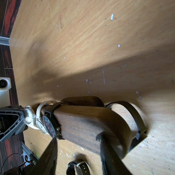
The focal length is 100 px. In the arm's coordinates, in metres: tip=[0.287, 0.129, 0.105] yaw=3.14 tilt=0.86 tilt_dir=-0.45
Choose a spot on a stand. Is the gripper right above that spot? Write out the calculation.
Stand: pixel (86, 124)
Going straight down, the gripper lands at: (86, 136)
Error right in the image ≈ 0.001 m
Error up in the image ≈ 0.014 m
Image right, in the arm's axes = (cos(yaw), sin(yaw)) = (cos(3.14), sin(3.14)) = (-1.000, 0.002)
Image up, in the arm's axes = (-sin(yaw), cos(yaw)) = (-0.002, -1.000)
Move = error right · image right + error up · image up = 0.001 · (-1.000, 0.002) + 0.014 · (-0.002, -1.000) = (-0.001, -0.014) m
New position = tip + move = (0.287, 0.129) + (-0.001, -0.014) = (0.286, 0.115) m
Distance to move = √((-0.001)² + (-0.014)²) = 0.014 m
Lined up (within 0.02 m)? 0.014 < 0.02, so yes
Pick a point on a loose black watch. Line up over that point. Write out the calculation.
Loose black watch: pixel (78, 168)
Going straight down, the gripper lands at: (86, 136)
Error right in the image ≈ -0.083 m
Error up in the image ≈ -0.145 m
Image right, in the arm's axes = (cos(yaw), sin(yaw)) = (cos(3.14), sin(3.14)) = (-1.000, 0.002)
Image up, in the arm's axes = (-sin(yaw), cos(yaw)) = (-0.002, -1.000)
Move = error right · image right + error up · image up = -0.083 · (-1.000, 0.002) + (-0.145) · (-0.002, -1.000) = (0.083, 0.145) m
New position = tip + move = (0.287, 0.129) + (0.083, 0.145) = (0.370, 0.274) m
Distance to move = √(0.083² + 0.145²) = 0.167 m
Lined up before moving (within 0.02 m)? 0.167 ≥ 0.02, so no
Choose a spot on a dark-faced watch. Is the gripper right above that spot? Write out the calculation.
Dark-faced watch: pixel (50, 127)
Going straight down, the gripper lands at: (86, 136)
Error right in the image ≈ -0.065 m
Error up in the image ≈ -0.014 m (measured in the arm's xy plane; from this camera angle, the point appears above the landing spot)
Image right, in the arm's axes = (cos(yaw), sin(yaw)) = (cos(3.14), sin(3.14)) = (-1.000, 0.002)
Image up, in the arm's axes = (-sin(yaw), cos(yaw)) = (-0.002, -1.000)
Move = error right · image right + error up · image up = -0.065 · (-1.000, 0.002) + (-0.014) · (-0.002, -1.000) = (0.065, 0.014) m
New position = tip + move = (0.287, 0.129) + (0.065, 0.014) = (0.352, 0.143) m
Distance to move = √(0.065² + 0.014²) = 0.066 m
Lined up (within 0.02 m)? 0.066 ≥ 0.02, so no
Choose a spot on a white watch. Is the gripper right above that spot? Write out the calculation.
White watch: pixel (29, 117)
Going straight down, the gripper lands at: (86, 136)
Error right in the image ≈ -0.141 m
Error up in the image ≈ -0.022 m (measured in the arm's xy plane; from this camera angle, the point appears above the landing spot)
Image right, in the arm's axes = (cos(yaw), sin(yaw)) = (cos(3.14), sin(3.14)) = (-1.000, 0.002)
Image up, in the arm's axes = (-sin(yaw), cos(yaw)) = (-0.002, -1.000)
Move = error right · image right + error up · image up = -0.141 · (-1.000, 0.002) + (-0.022) · (-0.002, -1.000) = (0.141, 0.022) m
New position = tip + move = (0.287, 0.129) + (0.141, 0.022) = (0.428, 0.151) m
Distance to move = √(0.141² + 0.022²) = 0.143 m
Lined up (within 0.02 m)? 0.143 ≥ 0.02, so no
